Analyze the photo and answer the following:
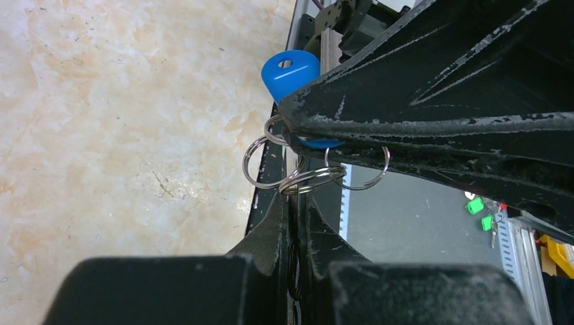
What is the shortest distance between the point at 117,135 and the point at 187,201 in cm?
9.4

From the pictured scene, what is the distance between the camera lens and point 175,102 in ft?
1.136

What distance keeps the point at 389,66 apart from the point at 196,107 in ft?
0.980

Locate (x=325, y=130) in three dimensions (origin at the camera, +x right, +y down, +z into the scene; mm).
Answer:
(11, -9, 85)

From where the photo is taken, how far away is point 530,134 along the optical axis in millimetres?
67

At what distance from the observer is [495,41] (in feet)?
0.267

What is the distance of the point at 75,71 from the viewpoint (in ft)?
1.004

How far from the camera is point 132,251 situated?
11.00 inches

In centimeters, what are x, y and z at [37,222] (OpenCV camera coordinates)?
(-20.3, 4.8, 25.5)

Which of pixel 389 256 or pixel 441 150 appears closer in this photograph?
pixel 441 150

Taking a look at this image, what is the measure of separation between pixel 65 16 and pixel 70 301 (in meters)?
0.390

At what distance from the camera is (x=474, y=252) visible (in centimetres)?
50.1

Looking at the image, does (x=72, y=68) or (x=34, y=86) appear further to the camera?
(x=72, y=68)

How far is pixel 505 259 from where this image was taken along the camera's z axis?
21.07 inches

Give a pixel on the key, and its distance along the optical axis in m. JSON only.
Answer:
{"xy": [291, 73], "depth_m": 0.108}

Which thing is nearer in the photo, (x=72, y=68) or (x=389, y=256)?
(x=72, y=68)

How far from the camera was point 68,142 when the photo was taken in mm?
284

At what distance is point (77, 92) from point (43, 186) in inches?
3.77
